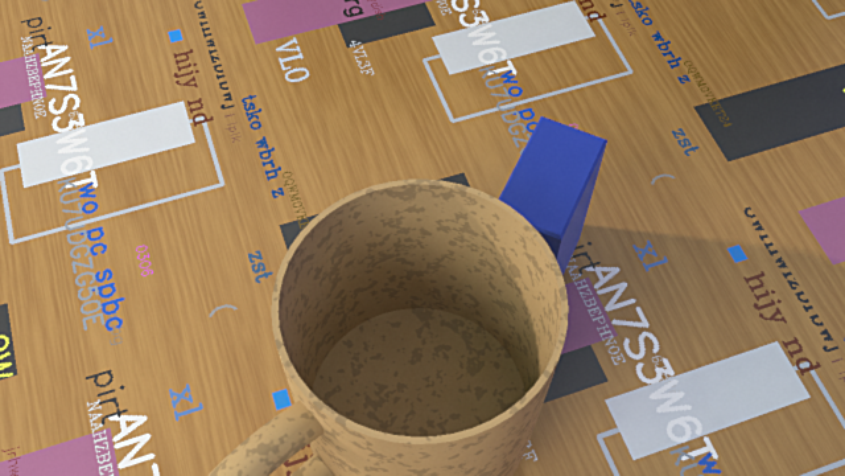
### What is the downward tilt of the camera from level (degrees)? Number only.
59

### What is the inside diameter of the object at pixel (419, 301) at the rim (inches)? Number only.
2.6

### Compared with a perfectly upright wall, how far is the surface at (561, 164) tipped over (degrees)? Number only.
90

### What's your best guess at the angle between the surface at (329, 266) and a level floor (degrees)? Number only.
89

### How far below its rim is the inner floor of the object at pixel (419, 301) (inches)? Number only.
2.6

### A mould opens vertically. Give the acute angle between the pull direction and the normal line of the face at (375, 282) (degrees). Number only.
89

